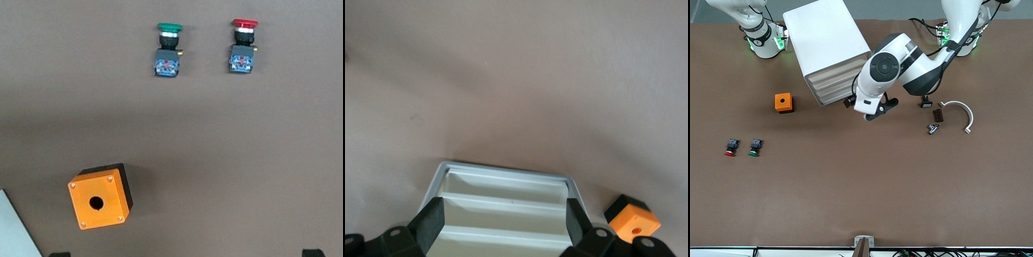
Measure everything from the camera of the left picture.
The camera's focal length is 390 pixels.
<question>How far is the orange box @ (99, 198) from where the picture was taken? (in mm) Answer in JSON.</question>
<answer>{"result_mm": 620}</answer>
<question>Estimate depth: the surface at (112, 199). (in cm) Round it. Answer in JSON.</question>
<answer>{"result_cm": 61}</answer>
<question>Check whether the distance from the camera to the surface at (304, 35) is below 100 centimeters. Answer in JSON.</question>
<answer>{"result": true}</answer>
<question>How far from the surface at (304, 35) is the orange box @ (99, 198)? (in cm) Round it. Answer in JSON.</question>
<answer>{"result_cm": 40}</answer>
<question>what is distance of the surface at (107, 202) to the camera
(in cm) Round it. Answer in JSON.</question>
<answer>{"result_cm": 61}</answer>
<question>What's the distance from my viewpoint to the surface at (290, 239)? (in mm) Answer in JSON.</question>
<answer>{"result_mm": 651}</answer>
